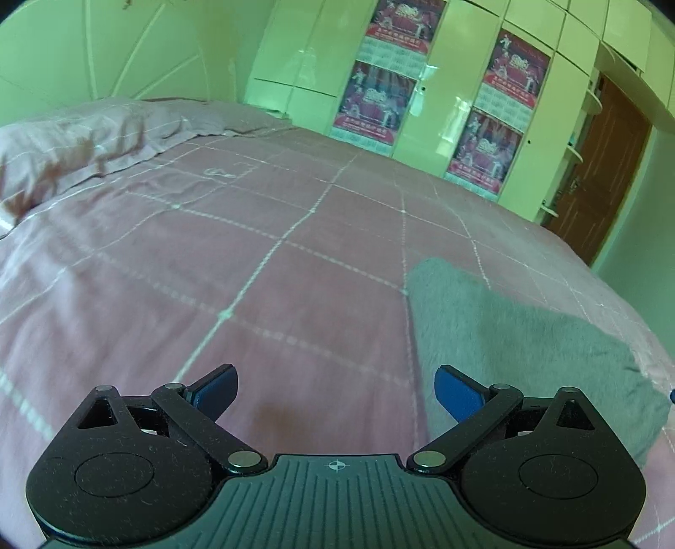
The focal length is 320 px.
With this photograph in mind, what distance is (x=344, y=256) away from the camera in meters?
0.374

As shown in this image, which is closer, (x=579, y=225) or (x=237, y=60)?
(x=237, y=60)

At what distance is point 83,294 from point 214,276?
0.116 metres

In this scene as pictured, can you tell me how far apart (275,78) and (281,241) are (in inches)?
72.48

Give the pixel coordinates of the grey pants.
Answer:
(527, 338)

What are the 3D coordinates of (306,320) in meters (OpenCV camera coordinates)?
(-0.021, 0.024, 0.255)

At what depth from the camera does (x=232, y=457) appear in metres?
0.062

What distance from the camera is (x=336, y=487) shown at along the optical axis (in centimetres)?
5.3

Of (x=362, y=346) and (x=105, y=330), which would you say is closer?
(x=105, y=330)

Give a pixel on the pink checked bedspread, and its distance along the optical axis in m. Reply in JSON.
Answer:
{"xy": [253, 262], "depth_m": 0.303}

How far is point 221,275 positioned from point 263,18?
6.385ft

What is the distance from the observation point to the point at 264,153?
2.236ft

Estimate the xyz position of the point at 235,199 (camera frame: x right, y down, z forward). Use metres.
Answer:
(-0.138, -0.128, 0.430)

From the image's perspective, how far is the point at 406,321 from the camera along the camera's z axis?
0.985ft

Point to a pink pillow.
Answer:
(72, 148)

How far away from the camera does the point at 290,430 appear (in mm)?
167

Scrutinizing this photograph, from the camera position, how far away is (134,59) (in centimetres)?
67.8

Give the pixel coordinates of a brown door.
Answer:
(603, 169)

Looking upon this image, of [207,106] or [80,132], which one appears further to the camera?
[207,106]

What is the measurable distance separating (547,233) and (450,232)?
0.909 metres

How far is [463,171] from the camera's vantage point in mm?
1841
